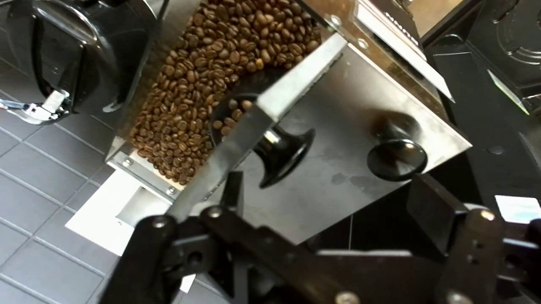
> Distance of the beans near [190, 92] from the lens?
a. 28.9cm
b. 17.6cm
a.
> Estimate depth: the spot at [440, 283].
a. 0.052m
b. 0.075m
b.
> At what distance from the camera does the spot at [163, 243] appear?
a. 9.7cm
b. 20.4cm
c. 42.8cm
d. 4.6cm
a.
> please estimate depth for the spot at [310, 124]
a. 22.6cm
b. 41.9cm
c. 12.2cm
a.
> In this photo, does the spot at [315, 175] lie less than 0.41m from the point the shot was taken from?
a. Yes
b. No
a.
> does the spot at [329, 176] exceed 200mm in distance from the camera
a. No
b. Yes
b.
